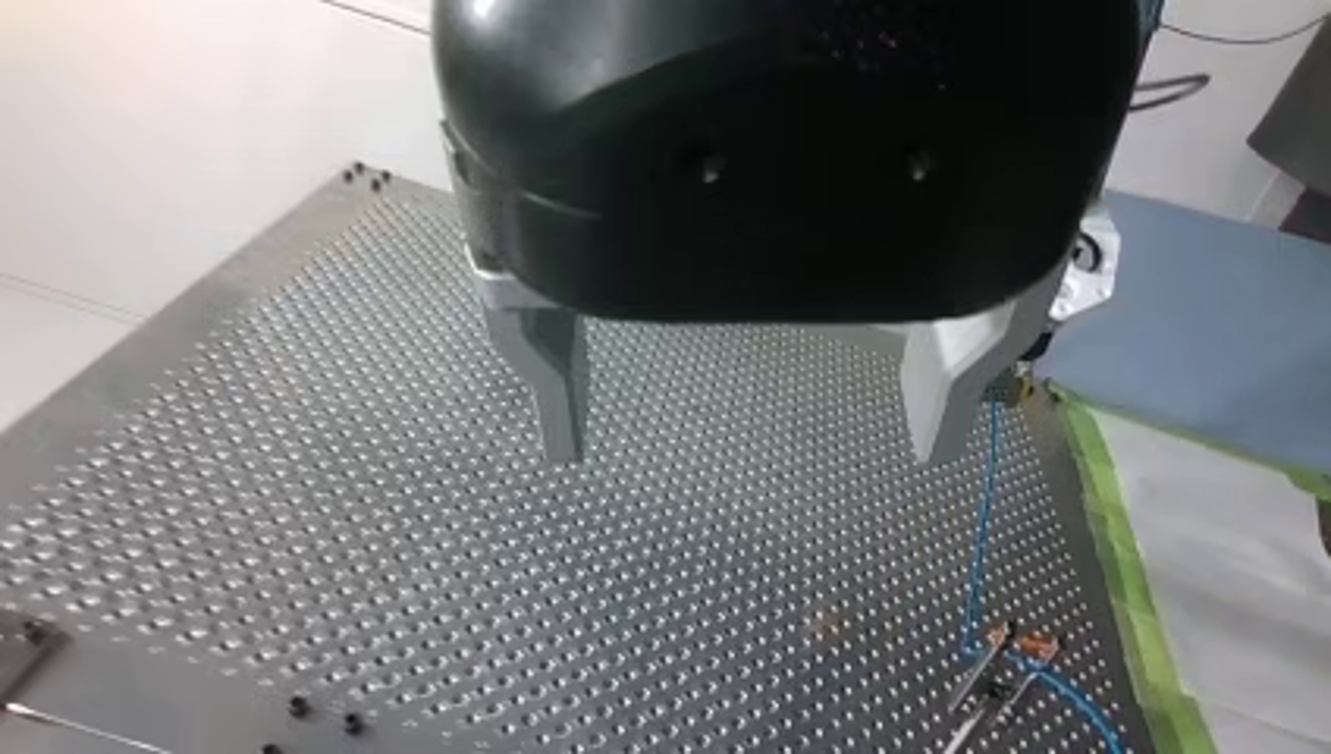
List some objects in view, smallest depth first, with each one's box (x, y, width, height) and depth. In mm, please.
green tape: [1064, 396, 151, 358]; 680 mm
white paper sheet: [1092, 412, 239, 342]; 900 mm

